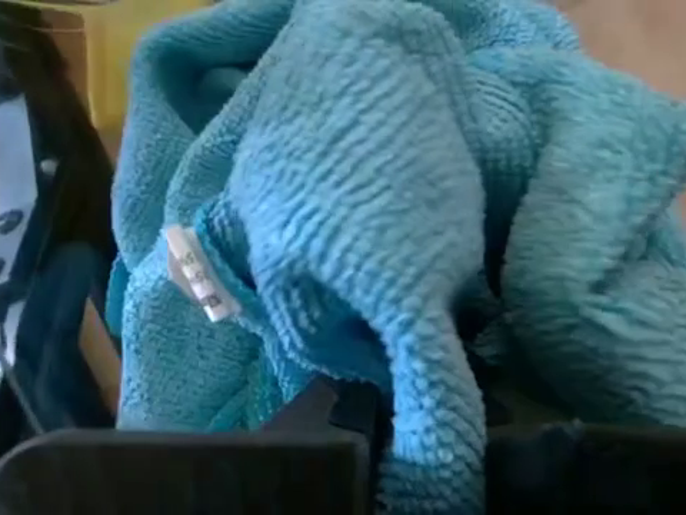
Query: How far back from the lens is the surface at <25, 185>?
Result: Approx. 160 mm
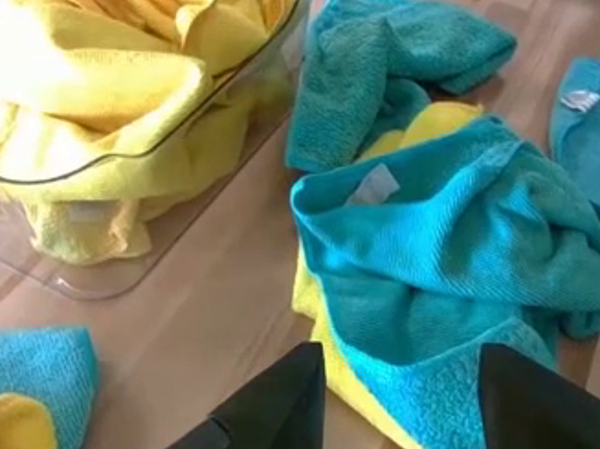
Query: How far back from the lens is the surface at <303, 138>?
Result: Approx. 374 mm
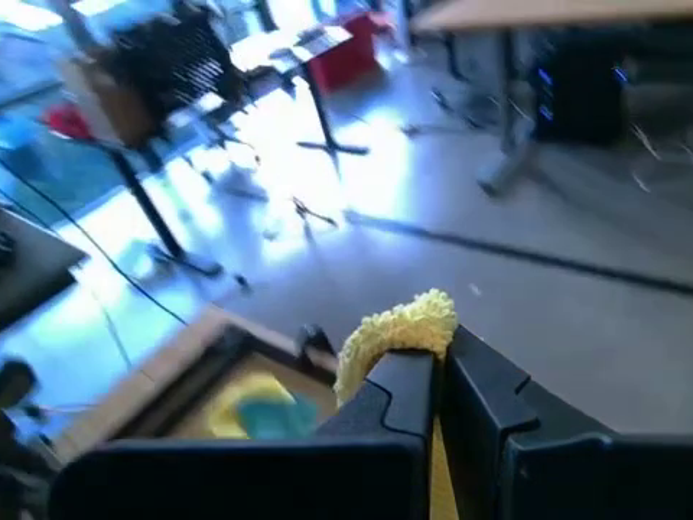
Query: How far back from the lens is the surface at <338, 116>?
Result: Approx. 4095 mm
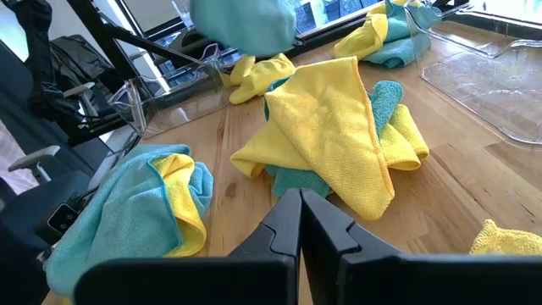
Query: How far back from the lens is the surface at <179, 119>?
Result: Approx. 618 mm
